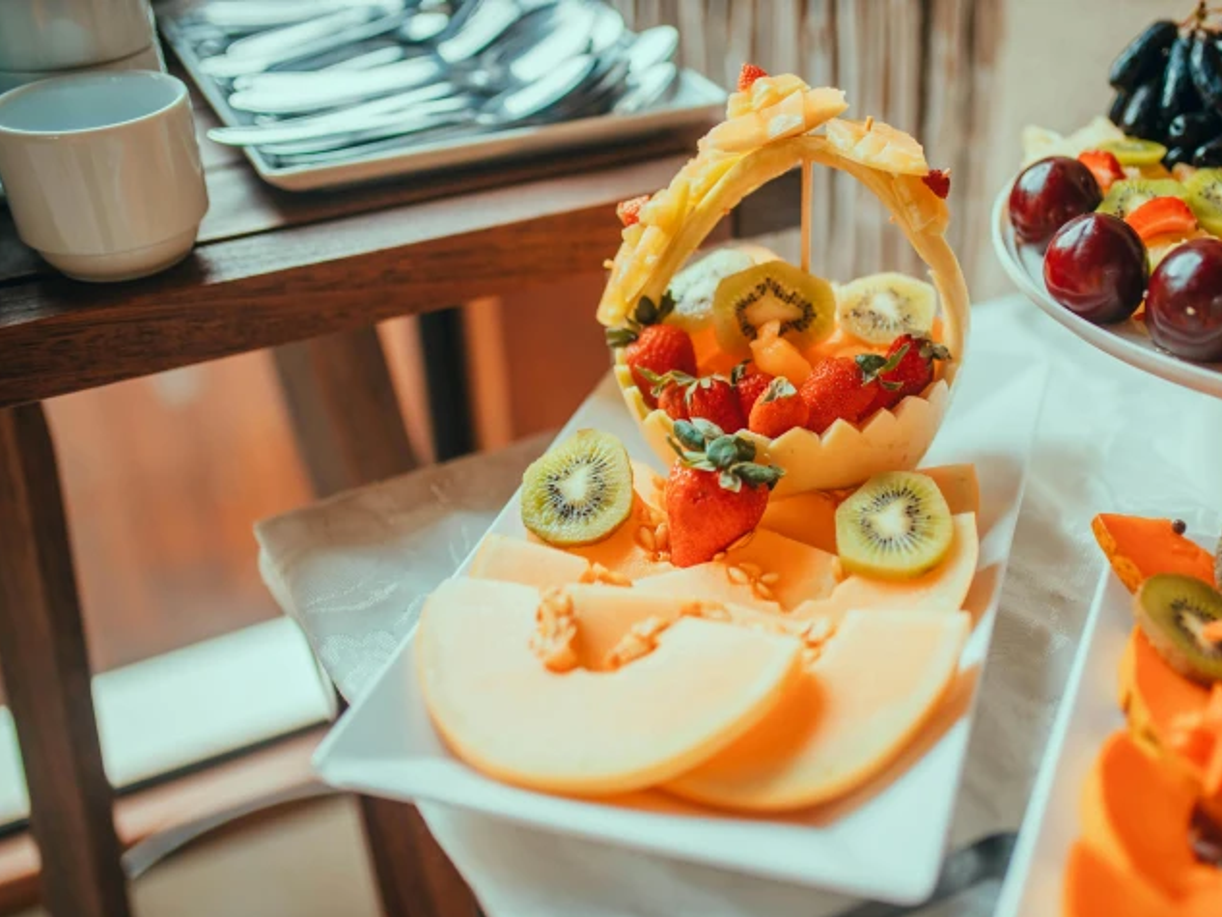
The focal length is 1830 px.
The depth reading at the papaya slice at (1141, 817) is 23.5 inches.
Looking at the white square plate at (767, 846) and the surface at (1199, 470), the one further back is the surface at (1199, 470).
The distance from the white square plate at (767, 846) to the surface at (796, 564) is 6.5 inches.
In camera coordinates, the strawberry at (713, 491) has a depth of 28.8 inches.
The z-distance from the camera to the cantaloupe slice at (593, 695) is 25.6 inches.
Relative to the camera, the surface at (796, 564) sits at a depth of 29.6 inches.
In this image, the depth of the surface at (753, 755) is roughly 25.1 inches.
